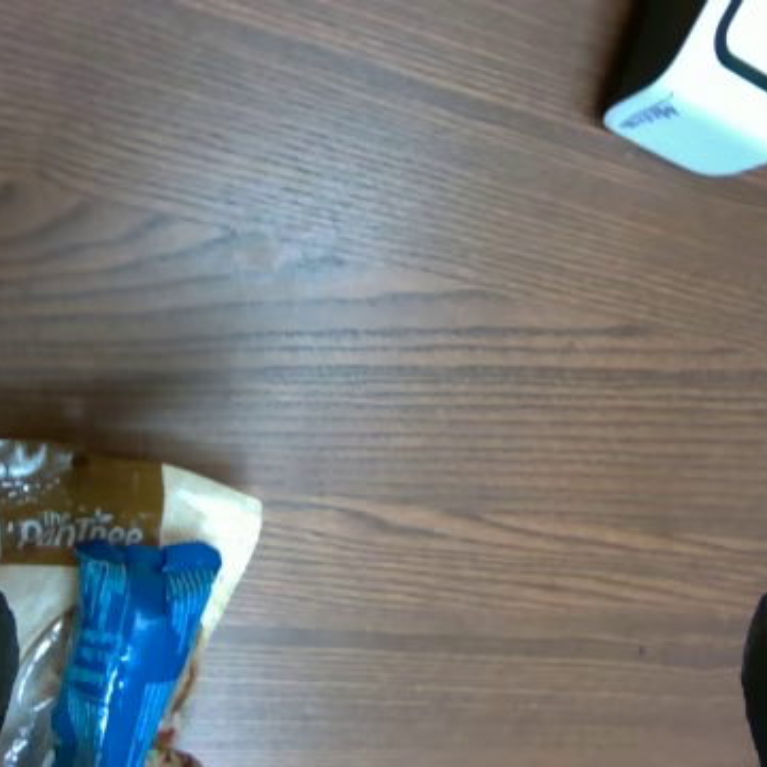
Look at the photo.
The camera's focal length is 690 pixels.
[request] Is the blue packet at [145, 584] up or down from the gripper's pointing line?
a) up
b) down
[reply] b)
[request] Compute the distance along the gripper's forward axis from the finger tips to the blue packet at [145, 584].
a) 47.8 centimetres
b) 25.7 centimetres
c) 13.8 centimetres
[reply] c)
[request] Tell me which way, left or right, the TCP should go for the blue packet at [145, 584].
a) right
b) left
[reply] b)
